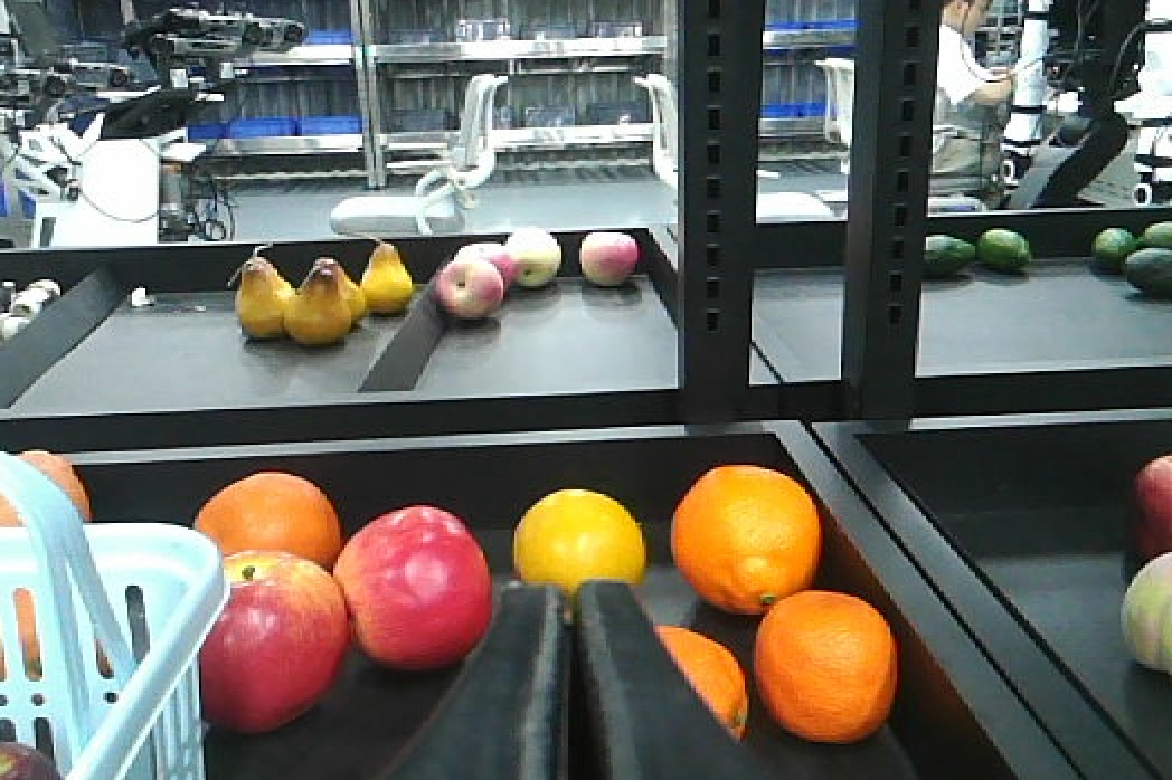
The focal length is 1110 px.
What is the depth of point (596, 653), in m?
0.10
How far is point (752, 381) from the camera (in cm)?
92.6
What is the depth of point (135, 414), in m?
0.92
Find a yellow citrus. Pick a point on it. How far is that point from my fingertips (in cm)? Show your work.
Where the fingertips would meet: at (562, 667), depth ≈ 12.0 cm
Yellow citrus: at (580, 541), depth ≈ 65.5 cm
Forward = object depth − fingertip depth = 65.5 − 12.0 = 53.5 cm
Right of the fingertips ≈ 1.1 cm
Down from the fingertips ≈ 5.9 cm
Distance = √(forward² + right² + down²) = √(53.5² + 1.1² + 5.9²) = 53.8 cm
